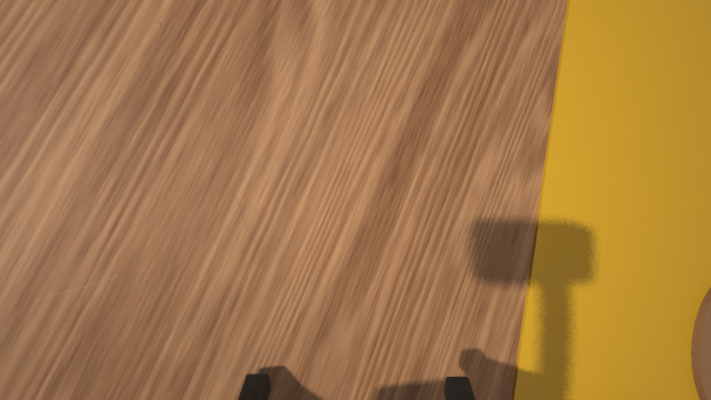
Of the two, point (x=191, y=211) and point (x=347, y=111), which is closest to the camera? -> For point (x=191, y=211) versus point (x=347, y=111), closer to the camera is point (x=191, y=211).
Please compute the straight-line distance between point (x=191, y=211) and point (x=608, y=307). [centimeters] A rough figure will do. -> The straight-line distance between point (x=191, y=211) and point (x=608, y=307) is 21 centimetres.
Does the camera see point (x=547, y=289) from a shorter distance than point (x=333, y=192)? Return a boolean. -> False
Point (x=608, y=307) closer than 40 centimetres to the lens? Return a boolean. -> True
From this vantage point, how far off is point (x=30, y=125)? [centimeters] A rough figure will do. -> The depth of point (x=30, y=125) is 11 centimetres.
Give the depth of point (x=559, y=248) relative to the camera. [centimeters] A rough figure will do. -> Point (x=559, y=248) sits 18 centimetres from the camera.
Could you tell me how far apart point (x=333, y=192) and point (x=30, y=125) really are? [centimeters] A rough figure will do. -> The vector from point (x=333, y=192) to point (x=30, y=125) has a length of 10 centimetres.
